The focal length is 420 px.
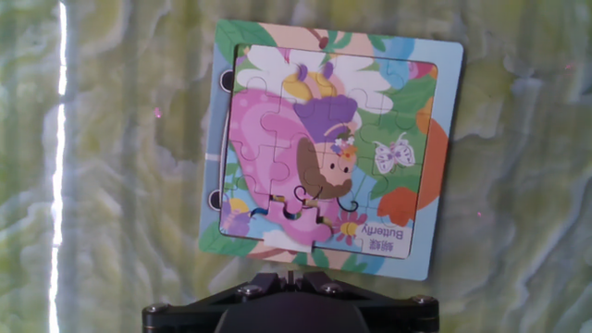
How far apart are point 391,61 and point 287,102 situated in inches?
2.66

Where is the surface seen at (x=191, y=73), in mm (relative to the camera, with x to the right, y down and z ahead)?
(-68, -56, 265)

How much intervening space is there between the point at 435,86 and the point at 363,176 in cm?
6.9

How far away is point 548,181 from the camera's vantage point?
260mm

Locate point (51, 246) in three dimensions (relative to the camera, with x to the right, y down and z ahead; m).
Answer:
(-0.168, 0.057, 0.285)

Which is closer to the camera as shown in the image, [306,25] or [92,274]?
[306,25]

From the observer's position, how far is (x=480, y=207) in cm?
26.5

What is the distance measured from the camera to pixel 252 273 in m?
0.279

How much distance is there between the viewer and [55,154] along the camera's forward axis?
277 millimetres

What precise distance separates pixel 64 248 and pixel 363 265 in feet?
0.662

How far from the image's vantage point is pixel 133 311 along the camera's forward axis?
287 millimetres

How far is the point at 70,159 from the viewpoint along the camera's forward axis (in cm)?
27.7

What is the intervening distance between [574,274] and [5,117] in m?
0.382

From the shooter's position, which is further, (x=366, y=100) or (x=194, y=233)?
(x=194, y=233)

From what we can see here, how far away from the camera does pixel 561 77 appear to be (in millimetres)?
252

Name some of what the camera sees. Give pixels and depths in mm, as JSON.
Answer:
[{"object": "whole puzzle", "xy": [329, 147], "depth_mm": 260}]

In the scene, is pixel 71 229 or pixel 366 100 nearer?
pixel 366 100

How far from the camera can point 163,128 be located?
27.0cm
